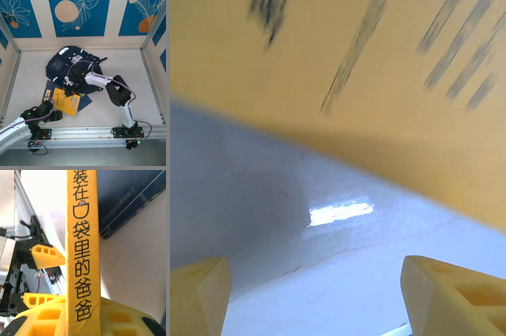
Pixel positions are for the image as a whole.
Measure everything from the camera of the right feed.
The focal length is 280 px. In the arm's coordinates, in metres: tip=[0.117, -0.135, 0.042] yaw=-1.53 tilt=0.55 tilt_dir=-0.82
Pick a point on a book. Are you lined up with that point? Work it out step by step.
Book: pixel (332, 56)
Spot straight below the gripper: (292, 243)
Gap right in the image ≈ -0.006 m (measured parallel to the ground, though from here the point appears right of the landing spot)
Gap up in the image ≈ 0.062 m
Image right, in the arm's axes = (cos(yaw), sin(yaw)) = (cos(-1.53), sin(-1.53)) = (0.041, -0.999)
Image up, in the arm's axes = (-sin(yaw), cos(yaw)) = (0.999, 0.041)
Move = gap right × image right + gap up × image up = -0.006 × (0.041, -0.999) + 0.062 × (0.999, 0.041) = (0.062, 0.009) m
Goal = tip + move = (0.117, -0.135) + (0.062, 0.009) = (0.179, -0.126) m
Distance to move = √(0.062² + 0.009²) = 0.063 m
Lined up (within 0.02 m)? 0.063 ≥ 0.02, so no
